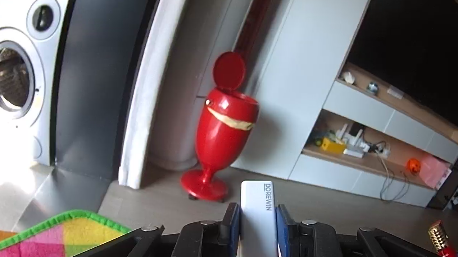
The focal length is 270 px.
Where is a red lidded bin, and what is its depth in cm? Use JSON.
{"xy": [225, 131], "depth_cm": 115.5}
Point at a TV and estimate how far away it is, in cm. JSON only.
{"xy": [421, 52], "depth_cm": 164.6}
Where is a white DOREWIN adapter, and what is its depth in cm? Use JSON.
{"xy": [258, 228], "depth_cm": 13.2}
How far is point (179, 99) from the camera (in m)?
1.28
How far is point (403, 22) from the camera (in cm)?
151.2
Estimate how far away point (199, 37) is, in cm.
117.1
